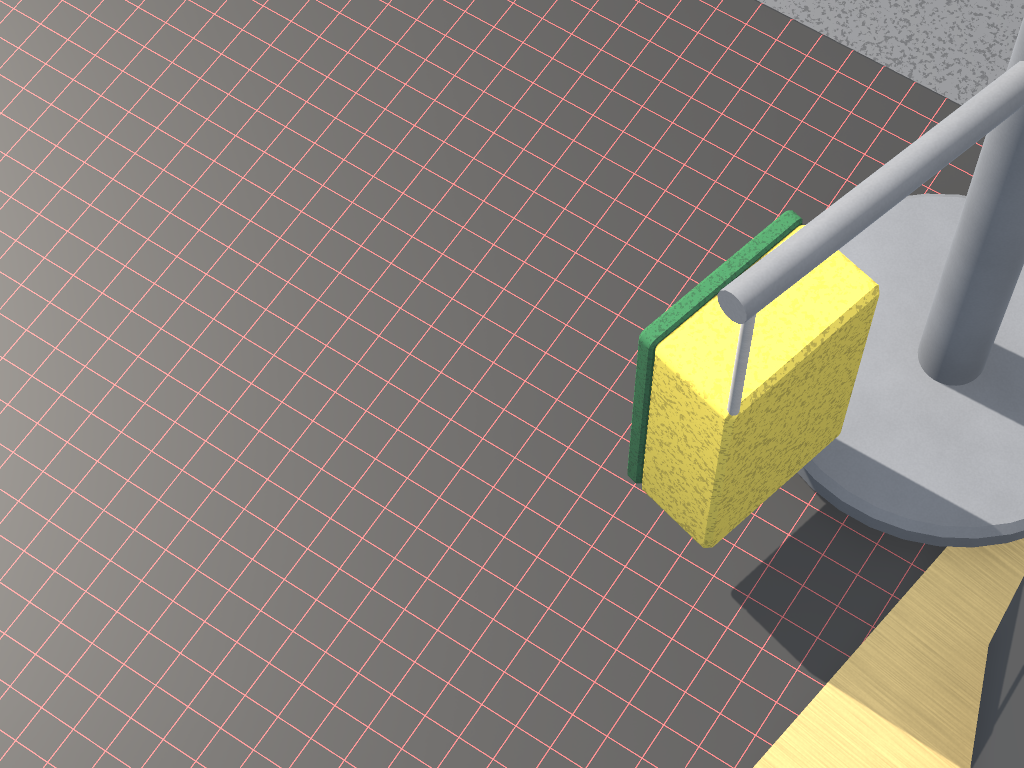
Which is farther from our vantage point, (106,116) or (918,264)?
(106,116)

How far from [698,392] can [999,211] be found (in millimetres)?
116

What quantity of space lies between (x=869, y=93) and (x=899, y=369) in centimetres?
13.0

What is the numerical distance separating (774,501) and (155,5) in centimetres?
32.1

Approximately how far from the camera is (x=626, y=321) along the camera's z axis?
0.818m

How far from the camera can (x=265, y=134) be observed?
858 millimetres

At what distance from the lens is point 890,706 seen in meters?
0.748

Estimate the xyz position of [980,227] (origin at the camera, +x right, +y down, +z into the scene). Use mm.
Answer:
(147, -49, 696)

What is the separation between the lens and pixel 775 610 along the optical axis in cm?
76.6

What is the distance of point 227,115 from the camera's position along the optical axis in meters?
0.862

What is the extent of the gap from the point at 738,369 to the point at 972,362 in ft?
0.601

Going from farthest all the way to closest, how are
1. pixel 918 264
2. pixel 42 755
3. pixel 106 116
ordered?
1. pixel 106 116
2. pixel 918 264
3. pixel 42 755

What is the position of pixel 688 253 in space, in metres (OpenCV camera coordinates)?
(0.066, -0.049, 0.831)

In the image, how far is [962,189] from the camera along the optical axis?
0.842 meters

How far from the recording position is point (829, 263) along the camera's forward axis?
2.179ft

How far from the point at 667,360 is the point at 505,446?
15.5 cm

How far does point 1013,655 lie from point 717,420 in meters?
0.126

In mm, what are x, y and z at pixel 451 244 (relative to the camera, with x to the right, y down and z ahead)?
(-23, -52, 834)

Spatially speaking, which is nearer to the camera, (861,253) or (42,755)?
(42,755)

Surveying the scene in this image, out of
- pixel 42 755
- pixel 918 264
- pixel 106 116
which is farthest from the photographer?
pixel 106 116

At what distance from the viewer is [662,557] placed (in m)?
0.776

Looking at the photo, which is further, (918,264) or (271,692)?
(918,264)

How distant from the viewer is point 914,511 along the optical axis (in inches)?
30.12
